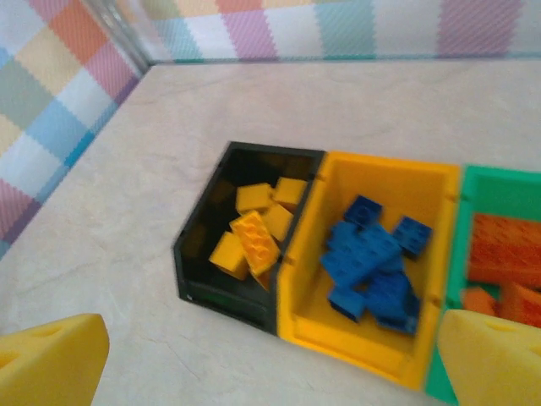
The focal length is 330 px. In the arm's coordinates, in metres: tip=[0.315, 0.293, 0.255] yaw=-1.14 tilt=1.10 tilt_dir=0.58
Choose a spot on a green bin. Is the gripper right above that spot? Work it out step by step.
Green bin: pixel (494, 188)
Spot straight below the gripper: (354, 402)
Offset right in the image ≈ 0.145 m
Offset up in the image ≈ 0.145 m
Image right, in the arm's axes = (cos(yaw), sin(yaw)) = (cos(-1.14), sin(-1.14)) = (0.418, -0.909)
Image up, in the arm's axes = (-sin(yaw), cos(yaw)) = (0.909, 0.418)
Move = offset right × image right + offset up × image up = 0.145 × (0.418, -0.909) + 0.145 × (0.909, 0.418) = (0.192, -0.071) m
Target = tip + move = (0.315, 0.293) + (0.192, -0.071) = (0.507, 0.222) m
Length of the move = √(0.192² + (-0.071)²) = 0.205 m
Lined up (within 0.02 m)? 0.205 ≥ 0.02, so no
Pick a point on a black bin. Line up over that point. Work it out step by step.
Black bin: pixel (220, 292)
Spot straight below the gripper: (354, 402)
Offset right in the image ≈ -0.111 m
Offset up in the image ≈ 0.095 m
Image right, in the arm's axes = (cos(yaw), sin(yaw)) = (cos(-1.14), sin(-1.14)) = (0.418, -0.909)
Image up, in the arm's axes = (-sin(yaw), cos(yaw)) = (0.909, 0.418)
Move = offset right × image right + offset up × image up = -0.111 × (0.418, -0.909) + 0.095 × (0.909, 0.418) = (0.040, 0.141) m
Target = tip + move = (0.315, 0.293) + (0.040, 0.141) = (0.355, 0.434) m
Length of the move = √(0.040² + 0.141²) = 0.147 m
Already lined up (within 0.02 m)? 0.147 ≥ 0.02, so no
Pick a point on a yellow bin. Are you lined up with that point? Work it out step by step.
Yellow bin: pixel (363, 348)
Spot straight below the gripper: (354, 402)
Offset right in the image ≈ 0.016 m
Offset up in the image ≈ 0.035 m
Image right, in the arm's axes = (cos(yaw), sin(yaw)) = (cos(-1.14), sin(-1.14)) = (0.418, -0.909)
Image up, in the arm's axes = (-sin(yaw), cos(yaw)) = (0.909, 0.418)
Move = offset right × image right + offset up × image up = 0.016 × (0.418, -0.909) + 0.035 × (0.909, 0.418) = (0.039, 0.000) m
Target = tip + move = (0.315, 0.293) + (0.039, 0.000) = (0.354, 0.293) m
Length of the move = √(0.039² + 0.000²) = 0.039 m
Lined up (within 0.02 m)? 0.039 ≥ 0.02, so no
